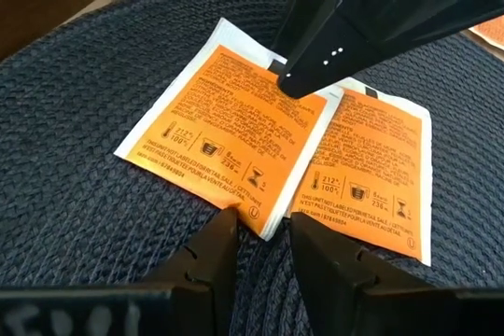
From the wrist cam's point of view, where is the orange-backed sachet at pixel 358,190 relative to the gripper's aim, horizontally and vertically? right by 34 mm, up by 11 mm
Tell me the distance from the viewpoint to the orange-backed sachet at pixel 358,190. 111 mm
